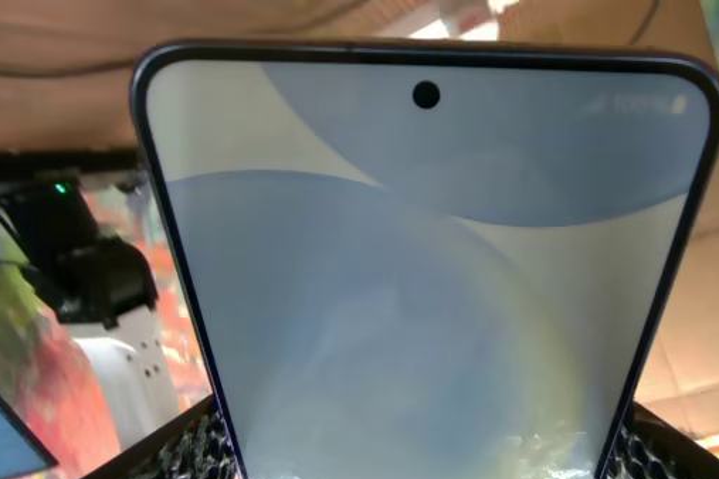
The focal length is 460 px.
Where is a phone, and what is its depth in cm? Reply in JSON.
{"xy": [428, 284], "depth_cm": 6.9}
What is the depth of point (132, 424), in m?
0.459
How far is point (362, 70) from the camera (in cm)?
5.6
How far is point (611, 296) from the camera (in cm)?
7.0
